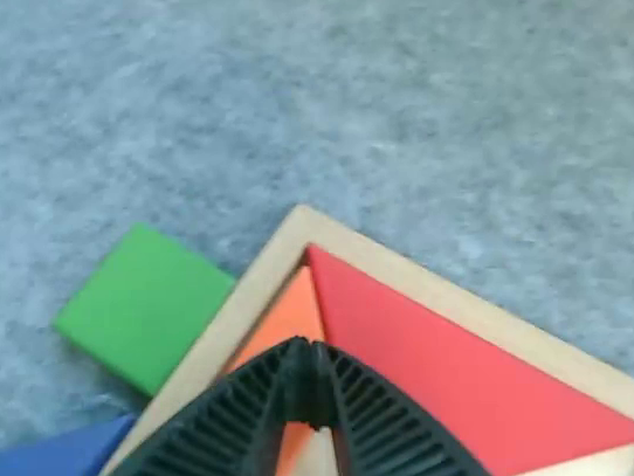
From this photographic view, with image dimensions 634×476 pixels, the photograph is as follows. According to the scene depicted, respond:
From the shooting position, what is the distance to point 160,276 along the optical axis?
0.142 m

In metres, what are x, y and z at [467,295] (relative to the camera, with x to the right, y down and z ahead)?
(0.039, 0.015, 0.136)

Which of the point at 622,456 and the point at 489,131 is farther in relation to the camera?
the point at 489,131

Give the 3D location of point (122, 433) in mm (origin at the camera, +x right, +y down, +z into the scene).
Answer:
(-46, 47, 127)

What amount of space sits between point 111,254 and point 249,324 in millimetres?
43

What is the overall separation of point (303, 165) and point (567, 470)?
0.110 metres

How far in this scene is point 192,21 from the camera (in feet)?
0.631

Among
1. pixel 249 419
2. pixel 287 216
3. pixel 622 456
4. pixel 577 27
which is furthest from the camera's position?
pixel 577 27

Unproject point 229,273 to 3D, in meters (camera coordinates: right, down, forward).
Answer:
(-0.025, 0.010, 0.151)

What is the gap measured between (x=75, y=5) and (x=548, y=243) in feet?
0.597

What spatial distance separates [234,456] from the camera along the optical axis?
3.43 inches

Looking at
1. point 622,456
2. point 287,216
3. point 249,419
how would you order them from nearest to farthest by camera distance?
1. point 249,419
2. point 622,456
3. point 287,216

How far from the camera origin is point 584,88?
17.3 cm

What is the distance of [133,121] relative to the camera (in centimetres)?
17.5

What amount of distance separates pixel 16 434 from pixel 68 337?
2.7 cm

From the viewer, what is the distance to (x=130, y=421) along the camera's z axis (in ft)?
0.423

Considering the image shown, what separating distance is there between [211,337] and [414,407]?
2.37 inches

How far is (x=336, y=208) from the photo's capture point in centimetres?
15.9

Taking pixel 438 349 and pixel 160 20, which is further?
pixel 160 20

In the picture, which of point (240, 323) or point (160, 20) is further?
point (160, 20)

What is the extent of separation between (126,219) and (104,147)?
0.090 feet

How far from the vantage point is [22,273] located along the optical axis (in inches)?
6.09

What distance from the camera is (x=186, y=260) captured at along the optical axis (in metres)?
0.144
